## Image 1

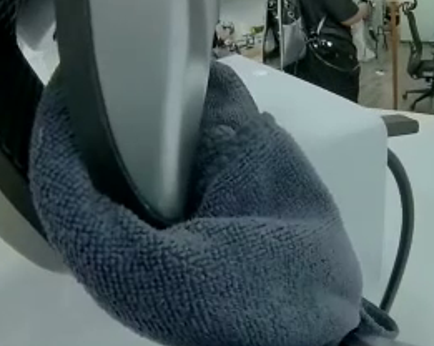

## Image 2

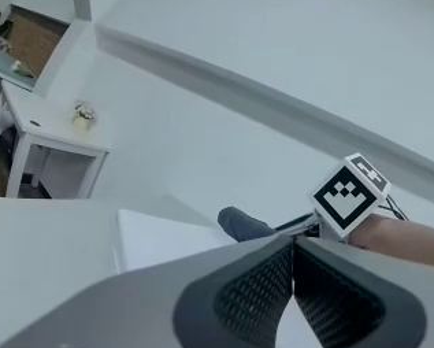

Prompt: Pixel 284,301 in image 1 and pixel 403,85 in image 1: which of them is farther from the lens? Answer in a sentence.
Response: Of pixel 284,301 in image 1 and pixel 403,85 in image 1, the more remote from the camera is pixel 403,85 in image 1.

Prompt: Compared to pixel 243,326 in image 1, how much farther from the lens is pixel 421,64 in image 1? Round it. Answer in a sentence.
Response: From the viewpoint, pixel 421,64 in image 1 is farther than pixel 243,326 in image 1 by approximately 178 centimeters.

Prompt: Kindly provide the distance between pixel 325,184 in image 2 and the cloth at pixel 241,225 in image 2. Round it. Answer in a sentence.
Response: The distance of pixel 325,184 in image 2 from the cloth at pixel 241,225 in image 2 is about 16 centimeters.

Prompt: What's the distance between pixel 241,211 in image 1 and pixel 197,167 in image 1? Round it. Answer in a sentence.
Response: The segment joining pixel 241,211 in image 1 and pixel 197,167 in image 1 has a length of 2 centimeters.

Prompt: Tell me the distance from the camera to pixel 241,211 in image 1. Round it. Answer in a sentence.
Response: Pixel 241,211 in image 1 lies at roughly 8 centimeters from the camera.

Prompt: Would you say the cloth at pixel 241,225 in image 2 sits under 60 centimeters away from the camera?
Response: yes

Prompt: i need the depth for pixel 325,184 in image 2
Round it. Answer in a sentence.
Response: The range from the camera to pixel 325,184 in image 2 is 21 centimeters.

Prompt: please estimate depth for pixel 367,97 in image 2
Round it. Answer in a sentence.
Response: The distance from the camera to pixel 367,97 in image 2 comes out to 70 centimeters.

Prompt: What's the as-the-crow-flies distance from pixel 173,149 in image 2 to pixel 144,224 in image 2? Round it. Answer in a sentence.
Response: The distance from pixel 173,149 in image 2 to pixel 144,224 in image 2 is 100 centimeters.

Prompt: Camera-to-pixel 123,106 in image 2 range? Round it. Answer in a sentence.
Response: The camera is separated from pixel 123,106 in image 2 by 142 centimeters.

